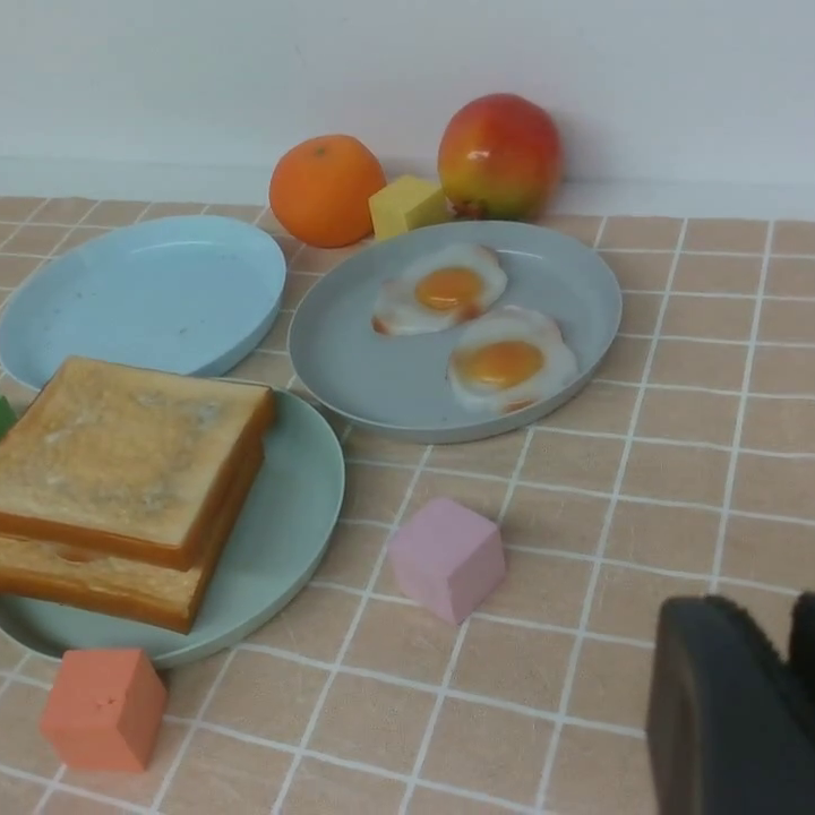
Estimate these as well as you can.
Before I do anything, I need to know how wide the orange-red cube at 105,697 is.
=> 4.8 centimeters.
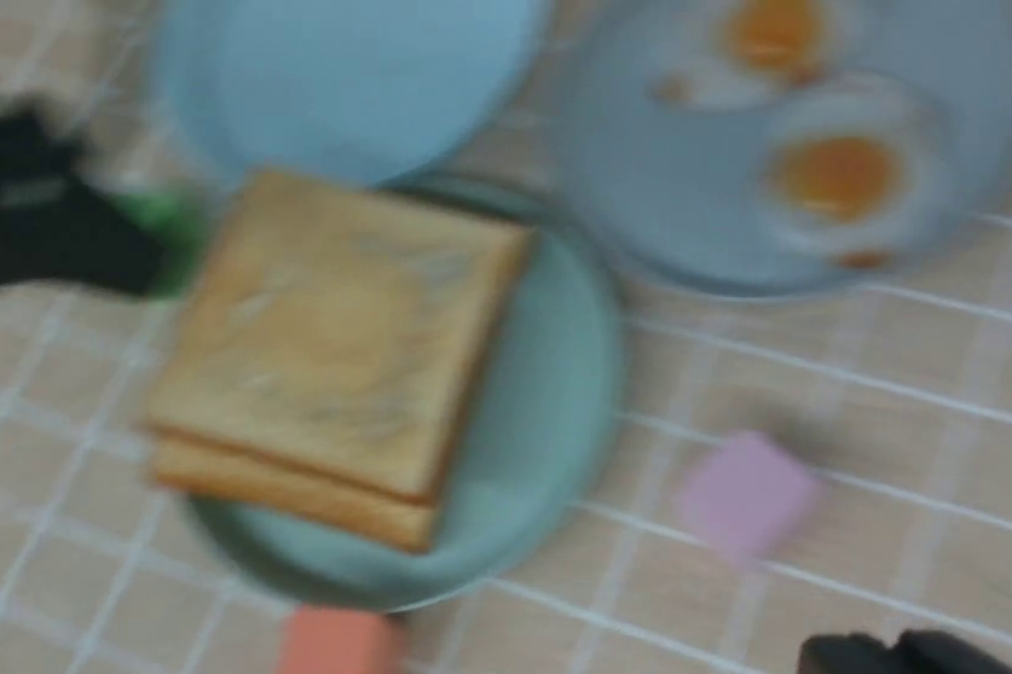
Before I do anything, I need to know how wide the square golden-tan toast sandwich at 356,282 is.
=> 11.5 centimeters.
